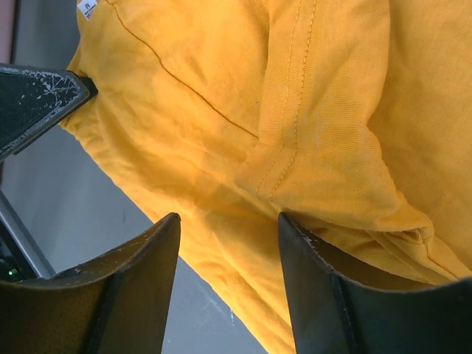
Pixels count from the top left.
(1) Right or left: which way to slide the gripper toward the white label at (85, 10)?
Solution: left
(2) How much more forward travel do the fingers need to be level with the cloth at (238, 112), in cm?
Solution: 3.3 centimetres
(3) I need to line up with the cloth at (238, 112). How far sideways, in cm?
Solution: 0.5 centimetres to the right
